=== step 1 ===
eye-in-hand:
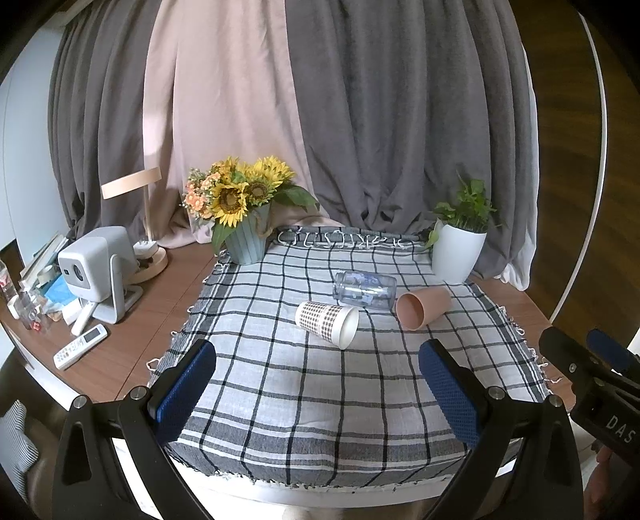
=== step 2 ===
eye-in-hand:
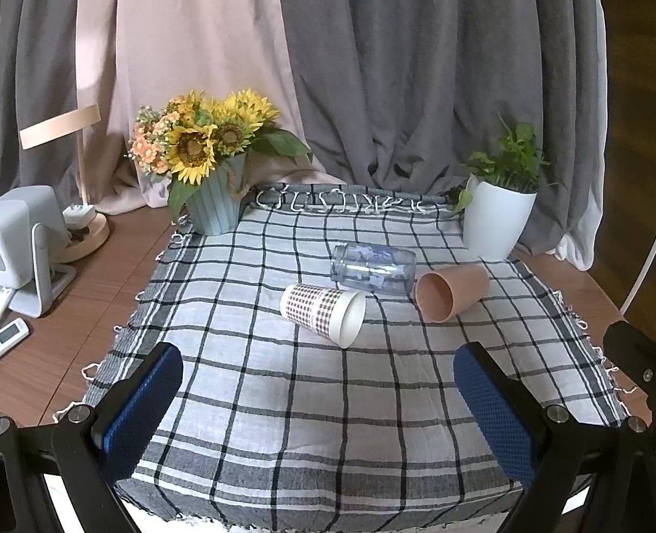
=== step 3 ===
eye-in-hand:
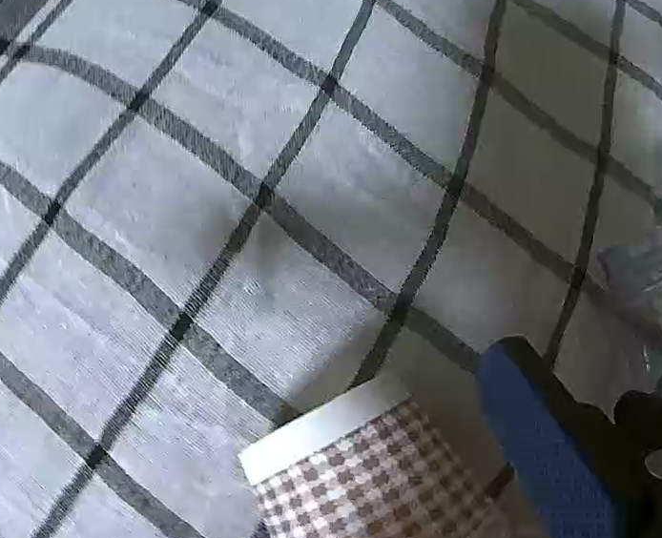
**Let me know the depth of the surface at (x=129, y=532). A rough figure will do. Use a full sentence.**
From the viewpoint of this photo, the surface at (x=129, y=532) is 17 centimeters away.

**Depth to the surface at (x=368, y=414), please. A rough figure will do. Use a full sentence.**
The distance between the lens and the surface at (x=368, y=414) is 14 centimeters.

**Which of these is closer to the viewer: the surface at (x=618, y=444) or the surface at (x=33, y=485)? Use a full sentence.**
Of the surface at (x=33, y=485) and the surface at (x=618, y=444), the one nearer the lens is the surface at (x=618, y=444).

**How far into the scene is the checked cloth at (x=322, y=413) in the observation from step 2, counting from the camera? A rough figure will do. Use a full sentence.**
Seen from the camera, the checked cloth at (x=322, y=413) in the observation from step 2 lies at a depth of 33 centimeters.

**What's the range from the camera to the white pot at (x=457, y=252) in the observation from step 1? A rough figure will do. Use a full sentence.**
Seen from the camera, the white pot at (x=457, y=252) in the observation from step 1 lies at a depth of 53 centimeters.

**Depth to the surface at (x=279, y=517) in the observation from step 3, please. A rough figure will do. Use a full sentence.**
The surface at (x=279, y=517) in the observation from step 3 has a depth from the camera of 14 centimeters.

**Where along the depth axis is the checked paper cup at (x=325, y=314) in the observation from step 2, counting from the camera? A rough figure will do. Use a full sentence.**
The z-distance from the camera to the checked paper cup at (x=325, y=314) in the observation from step 2 is 38 centimeters.

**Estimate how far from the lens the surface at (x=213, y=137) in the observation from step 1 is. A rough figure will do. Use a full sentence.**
The estimated depth of the surface at (x=213, y=137) in the observation from step 1 from the camera is 56 centimeters.

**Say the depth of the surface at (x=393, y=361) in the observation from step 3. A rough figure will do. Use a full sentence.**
By my estimate, the surface at (x=393, y=361) in the observation from step 3 is 20 centimeters from the camera.

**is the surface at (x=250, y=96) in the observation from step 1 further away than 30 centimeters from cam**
yep

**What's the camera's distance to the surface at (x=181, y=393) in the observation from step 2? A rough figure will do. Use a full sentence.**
The estimated depth of the surface at (x=181, y=393) in the observation from step 2 from the camera is 33 centimeters.

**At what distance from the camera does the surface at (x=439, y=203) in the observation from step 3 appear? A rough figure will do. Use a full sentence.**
From the lens, the surface at (x=439, y=203) in the observation from step 3 is about 21 centimeters away.

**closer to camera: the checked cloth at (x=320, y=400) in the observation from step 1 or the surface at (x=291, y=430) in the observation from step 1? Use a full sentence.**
Comparing the checked cloth at (x=320, y=400) in the observation from step 1 with the surface at (x=291, y=430) in the observation from step 1, the nearer to the camera is the surface at (x=291, y=430) in the observation from step 1.

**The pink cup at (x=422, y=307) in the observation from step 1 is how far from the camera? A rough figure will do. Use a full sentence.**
The z-distance from the camera to the pink cup at (x=422, y=307) in the observation from step 1 is 40 centimeters.

